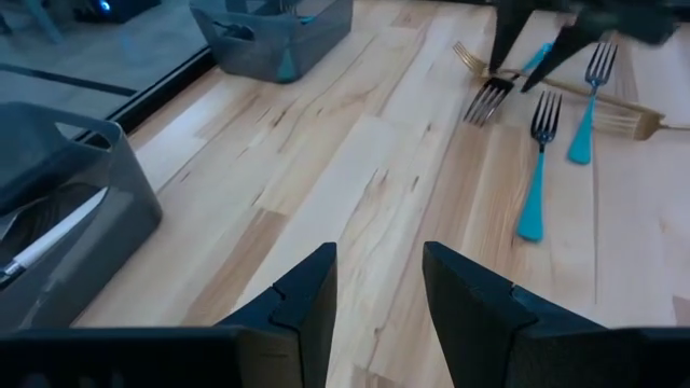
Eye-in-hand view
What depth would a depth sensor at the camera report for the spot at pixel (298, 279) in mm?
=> 78 millimetres
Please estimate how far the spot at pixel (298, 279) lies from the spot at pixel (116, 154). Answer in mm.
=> 218 millimetres
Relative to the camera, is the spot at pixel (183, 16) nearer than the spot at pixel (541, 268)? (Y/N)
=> N
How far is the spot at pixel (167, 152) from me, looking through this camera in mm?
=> 347 millimetres
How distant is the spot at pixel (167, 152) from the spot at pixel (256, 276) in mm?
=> 181 millimetres
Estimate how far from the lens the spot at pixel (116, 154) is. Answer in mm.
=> 234 millimetres
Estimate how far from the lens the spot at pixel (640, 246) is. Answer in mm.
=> 244 millimetres
